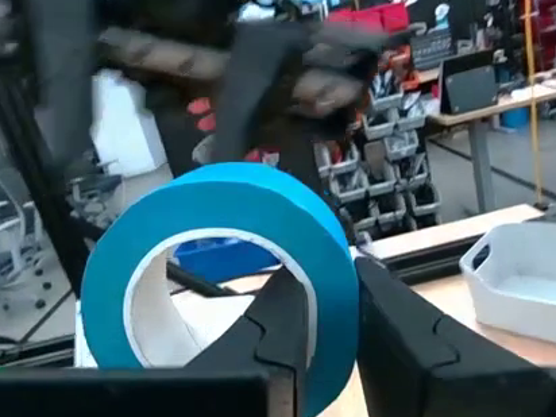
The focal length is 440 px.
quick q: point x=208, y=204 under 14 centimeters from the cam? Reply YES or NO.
YES

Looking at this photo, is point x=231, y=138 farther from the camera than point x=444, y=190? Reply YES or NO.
NO

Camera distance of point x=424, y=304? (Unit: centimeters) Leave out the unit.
7.8

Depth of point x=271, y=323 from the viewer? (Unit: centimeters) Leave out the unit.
7.1

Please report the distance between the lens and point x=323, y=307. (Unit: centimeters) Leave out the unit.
8.9

